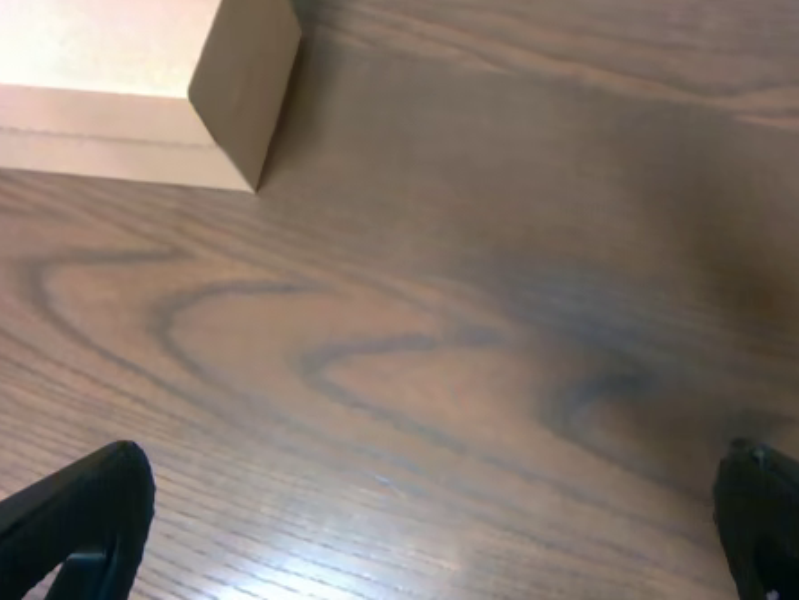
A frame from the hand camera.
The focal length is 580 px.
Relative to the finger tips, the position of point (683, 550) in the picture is lower.
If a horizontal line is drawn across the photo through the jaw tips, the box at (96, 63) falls above it.
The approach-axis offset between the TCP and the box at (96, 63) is 9.0 inches.
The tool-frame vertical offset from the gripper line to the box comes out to 1.9 inches up.
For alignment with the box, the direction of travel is left.
